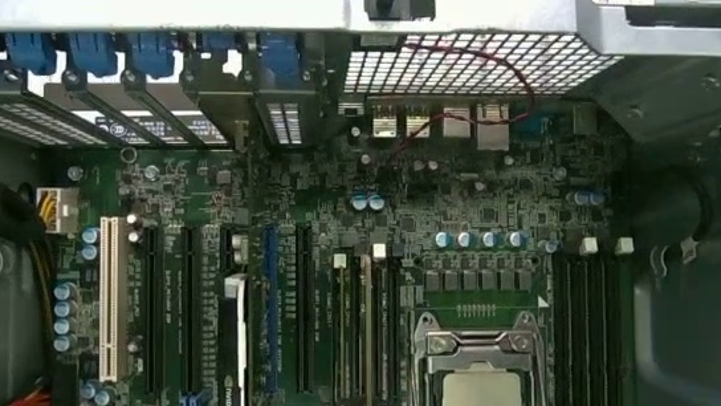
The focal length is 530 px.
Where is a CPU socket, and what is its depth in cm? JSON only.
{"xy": [484, 405], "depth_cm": 28.4}
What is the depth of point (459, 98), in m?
0.264
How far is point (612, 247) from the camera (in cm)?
28.3
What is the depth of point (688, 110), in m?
0.209
